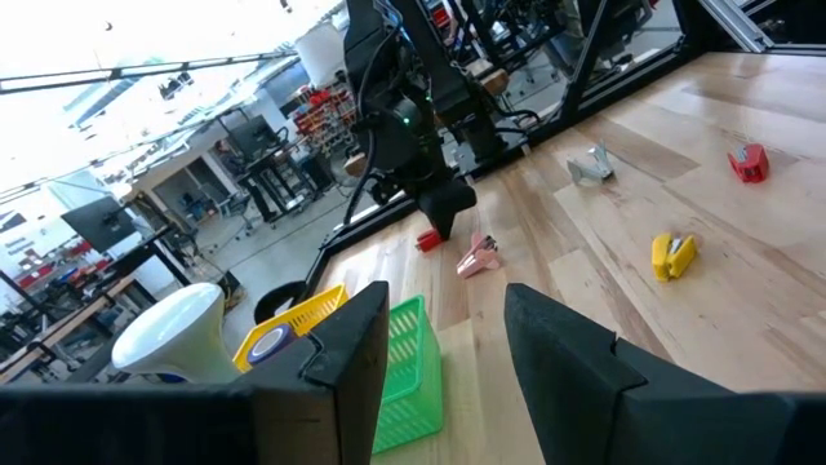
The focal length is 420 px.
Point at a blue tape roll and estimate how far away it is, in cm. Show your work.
Position in the image: (279, 336)
Endpoints: (247, 358), (291, 329)
Size in the image = sqrt((291 - 247)^2 + (358 - 329)^2) = 53 px
Real size ≈ 6.2 cm
Depth = focal length * real size / size in the image = 420 * 6.2 / 53 = 49.1 cm
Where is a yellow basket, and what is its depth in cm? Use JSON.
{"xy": [307, 314], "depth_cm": 53.3}
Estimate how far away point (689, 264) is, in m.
0.326
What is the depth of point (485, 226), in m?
0.581
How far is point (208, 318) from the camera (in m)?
0.342
